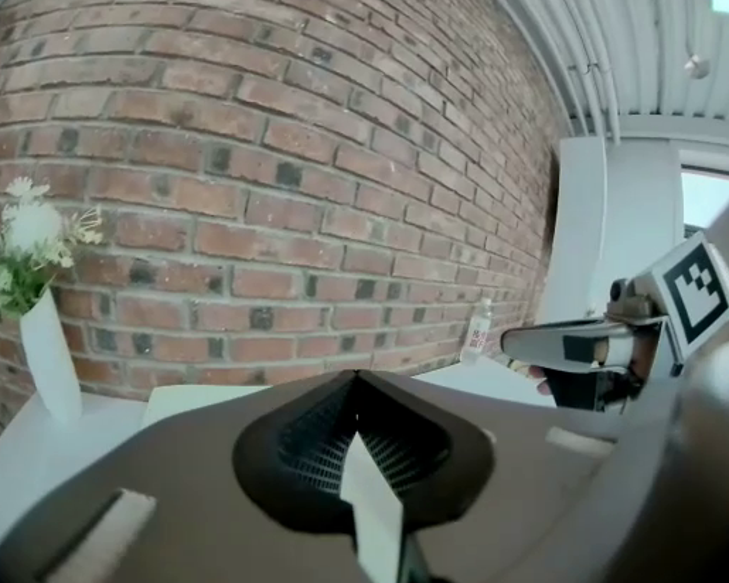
Quick check: how far is the spot at pixel (518,231) from the pale slab located at (196,402) in mm? -> 1120mm
Would you say the pale slab located at (196,402) sits under 640mm away from the camera? (Y/N) -> Y
Given the spot at pixel (408,224) and the spot at pixel (273,283), return the one closer to the camera. -> The spot at pixel (273,283)
Taking the spot at pixel (290,280) as the reference, how far behind it is the spot at pixel (515,244) in depth in mm? -> 429mm
what depth is the spot at pixel (518,231) at
Answer in mm. -> 763mm
